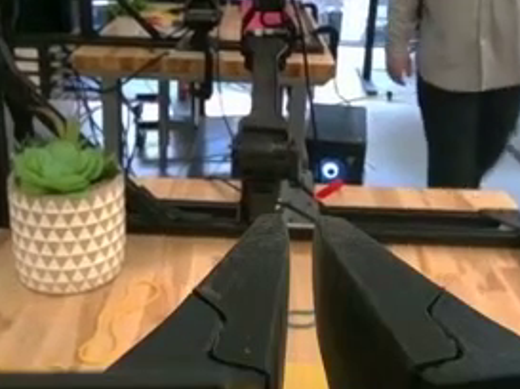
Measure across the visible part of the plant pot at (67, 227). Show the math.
Actual size ≈ 12.5 cm
Opposite edges: (12, 239), (125, 233)
Apparent size = √((125 − 12)² + (239 − 233)²) = 113 px
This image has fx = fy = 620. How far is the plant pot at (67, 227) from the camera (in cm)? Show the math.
Distance from the camera = focal length × actual size / apparent size = 620 × 12.5 / 113 = 68.6 cm
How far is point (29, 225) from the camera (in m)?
0.681
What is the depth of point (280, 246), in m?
0.092
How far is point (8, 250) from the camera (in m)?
0.789
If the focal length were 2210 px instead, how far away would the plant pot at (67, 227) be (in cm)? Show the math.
Distance from the camera = focal length × actual size / apparent size = 2210 × 12.5 / 113 = 244.5 cm
